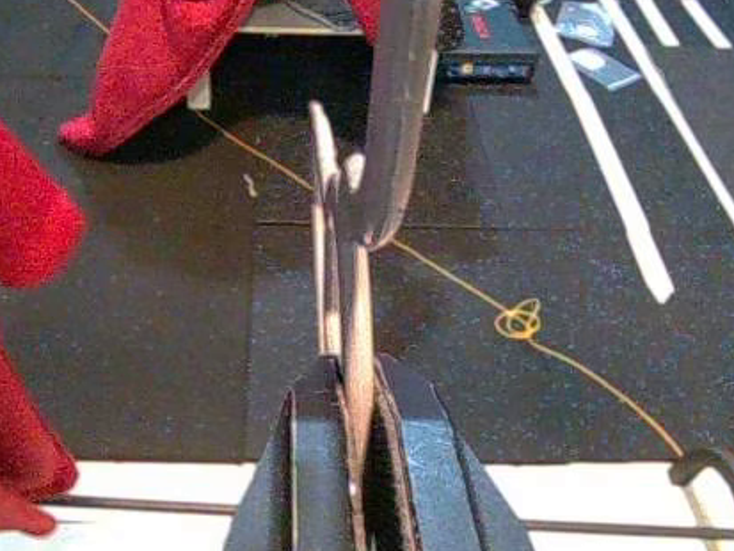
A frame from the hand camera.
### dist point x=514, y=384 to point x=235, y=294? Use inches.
17.5 in.

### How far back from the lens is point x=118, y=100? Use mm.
1171 mm.

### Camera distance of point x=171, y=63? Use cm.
112.2 cm.

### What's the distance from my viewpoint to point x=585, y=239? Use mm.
1287 mm.

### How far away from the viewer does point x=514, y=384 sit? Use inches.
42.4 in.

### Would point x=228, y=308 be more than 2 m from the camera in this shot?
No.

